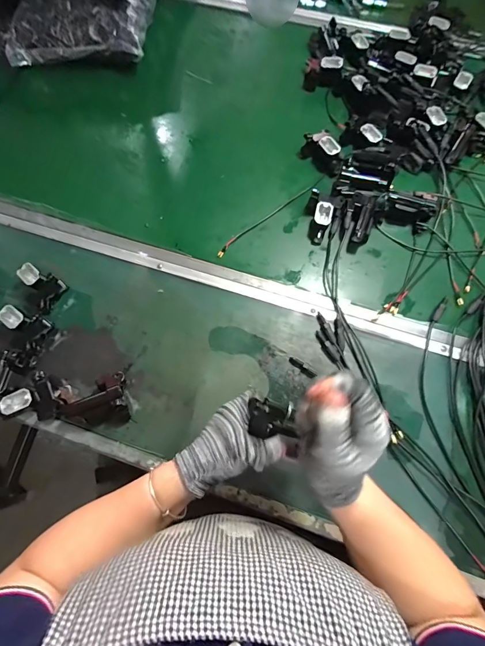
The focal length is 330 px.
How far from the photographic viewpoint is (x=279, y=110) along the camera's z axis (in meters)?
0.655

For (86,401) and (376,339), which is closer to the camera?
(86,401)

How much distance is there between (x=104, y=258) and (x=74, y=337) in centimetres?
13.9

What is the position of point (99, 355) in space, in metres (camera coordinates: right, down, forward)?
(-0.219, 0.050, 0.508)

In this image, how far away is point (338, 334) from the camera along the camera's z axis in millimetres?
501

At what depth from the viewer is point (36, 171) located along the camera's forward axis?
66.6cm

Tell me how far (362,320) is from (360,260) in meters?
0.107

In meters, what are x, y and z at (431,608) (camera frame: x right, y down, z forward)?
(0.170, 0.258, 0.300)

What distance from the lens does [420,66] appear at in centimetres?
63.9

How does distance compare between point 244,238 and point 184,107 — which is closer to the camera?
point 244,238

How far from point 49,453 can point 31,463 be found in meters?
0.059

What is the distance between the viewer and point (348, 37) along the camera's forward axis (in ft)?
2.224

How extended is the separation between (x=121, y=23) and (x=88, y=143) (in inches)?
8.91

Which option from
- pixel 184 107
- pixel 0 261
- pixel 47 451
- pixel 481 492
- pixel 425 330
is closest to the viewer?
pixel 481 492

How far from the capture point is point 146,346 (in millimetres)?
512

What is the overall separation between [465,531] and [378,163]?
564 millimetres

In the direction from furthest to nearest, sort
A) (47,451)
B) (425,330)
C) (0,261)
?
(47,451), (0,261), (425,330)

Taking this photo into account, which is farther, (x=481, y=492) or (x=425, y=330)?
(x=425, y=330)

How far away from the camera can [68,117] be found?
70.8cm

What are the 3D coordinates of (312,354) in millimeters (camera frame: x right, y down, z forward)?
(105, 48, 500)

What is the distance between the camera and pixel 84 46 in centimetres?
65.9

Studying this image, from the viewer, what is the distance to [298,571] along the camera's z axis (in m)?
0.252

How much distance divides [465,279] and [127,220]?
1.904 ft
